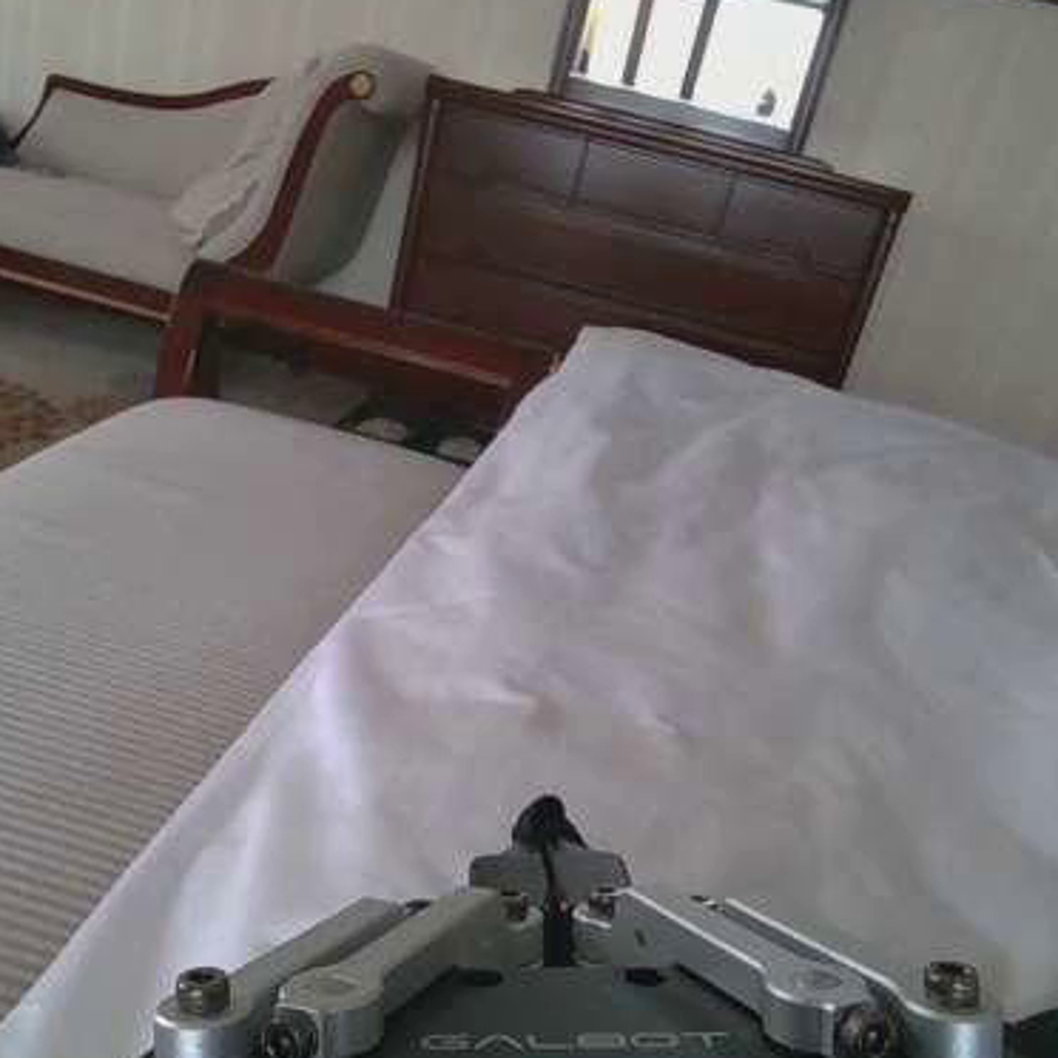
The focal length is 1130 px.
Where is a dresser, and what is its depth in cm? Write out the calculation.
Position in the image: (561, 217)
Edges: (414, 188), (872, 300)
Size in pixels = sqrt((872 - 414)**2 + (300 - 188)**2) = 471 px
Physical size ~ 114.1 cm
Depth = focal length * physical size / size in pixels = 1130 * 114.1 / 471 = 273.7 cm
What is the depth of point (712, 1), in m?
2.87
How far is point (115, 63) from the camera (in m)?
3.18
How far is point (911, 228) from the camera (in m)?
3.03
